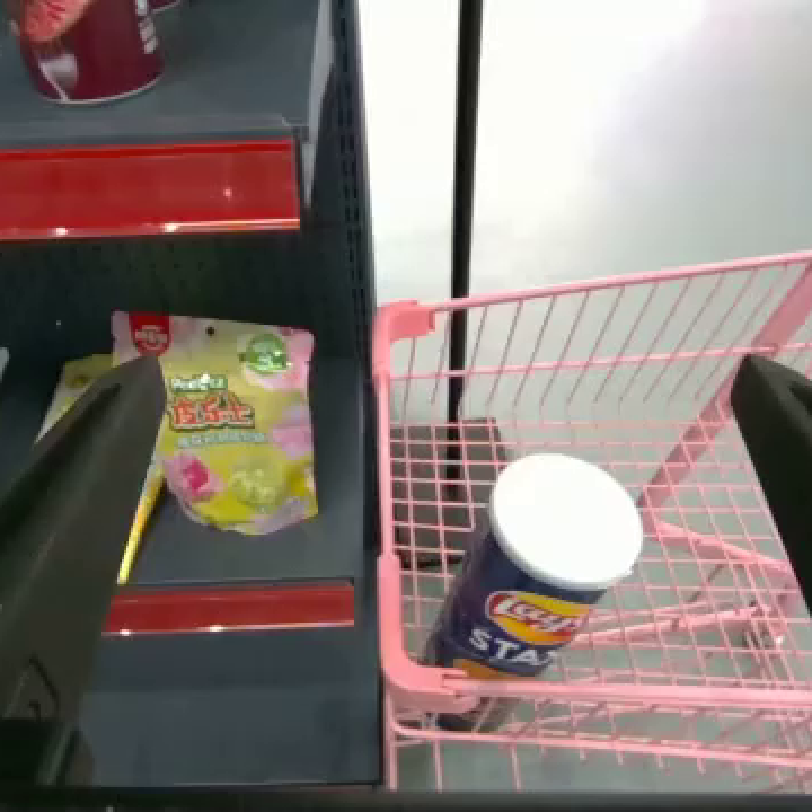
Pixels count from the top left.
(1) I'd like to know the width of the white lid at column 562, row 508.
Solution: Probably around 6.7 centimeters.
